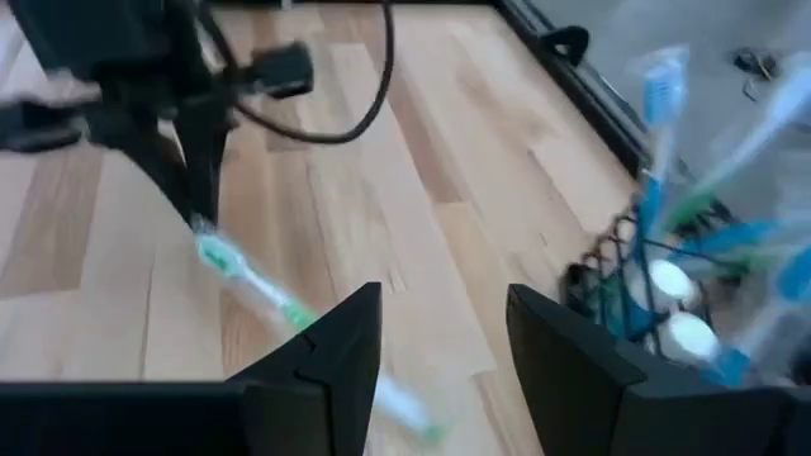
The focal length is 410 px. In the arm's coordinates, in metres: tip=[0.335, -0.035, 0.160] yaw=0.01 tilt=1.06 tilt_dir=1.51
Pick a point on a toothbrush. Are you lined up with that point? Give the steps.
Toothbrush: pixel (398, 404)
Where the gripper would land if lowered vertically: (384, 447)
Offset right in the image ≈ 0.007 m
Offset up in the image ≈ 0.024 m
Image right, in the arm's axes = (cos(yaw), sin(yaw)) = (cos(0.01), sin(0.01)) = (1.000, 0.010)
Image up, in the arm's axes = (-sin(yaw), cos(yaw)) = (-0.010, 1.000)
Move = offset right × image right + offset up × image up = 0.007 × (1.000, 0.010) + 0.024 × (-0.010, 1.000) = (0.007, 0.024) m
New position = tip + move = (0.335, -0.035) + (0.007, 0.024) = (0.342, -0.011) m
Distance to move = √(0.007² + 0.024²) = 0.025 m
Lined up (within 0.02 m)? 0.025 ≥ 0.02, so no
